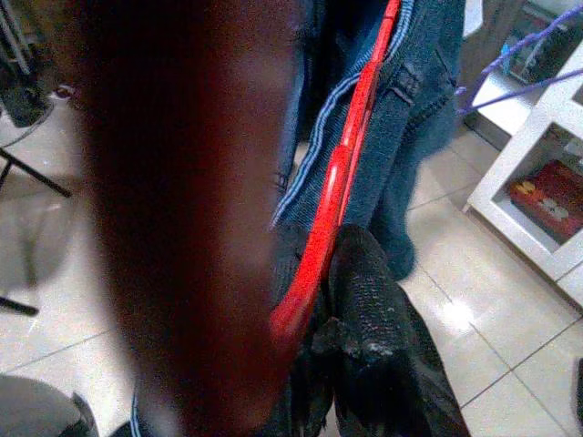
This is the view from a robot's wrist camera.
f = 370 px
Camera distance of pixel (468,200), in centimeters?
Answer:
Somewhere near 124.9 centimeters.
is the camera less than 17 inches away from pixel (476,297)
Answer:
no
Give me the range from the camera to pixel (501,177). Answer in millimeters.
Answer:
1120 millimeters or so.
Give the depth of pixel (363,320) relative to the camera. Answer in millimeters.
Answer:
Around 62 millimeters.
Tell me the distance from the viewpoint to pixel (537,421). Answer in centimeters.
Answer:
Roughly 87.0 centimeters.
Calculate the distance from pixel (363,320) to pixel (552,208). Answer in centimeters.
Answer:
Estimated: 136.7 centimeters.
